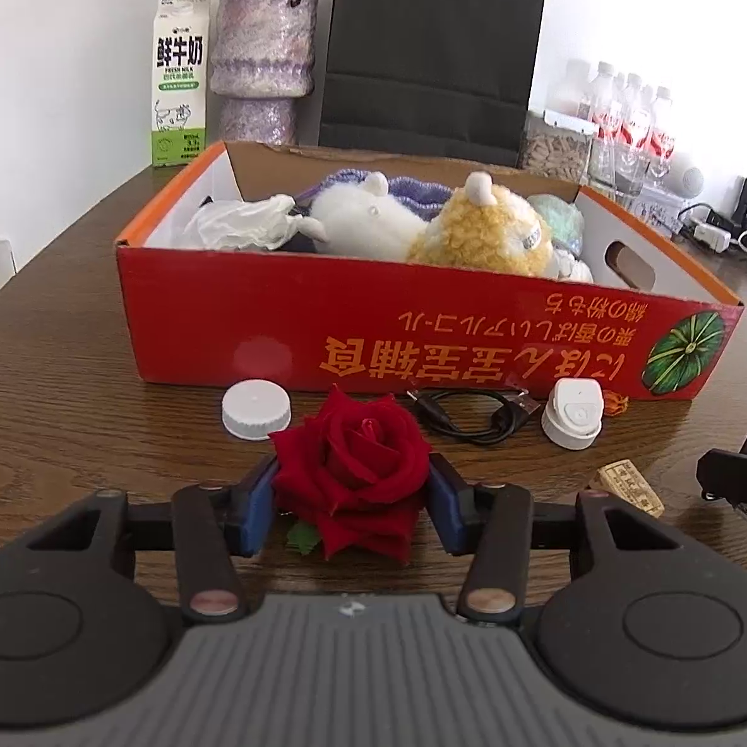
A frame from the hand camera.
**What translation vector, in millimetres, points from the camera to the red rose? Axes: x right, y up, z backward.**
0, -37, -137

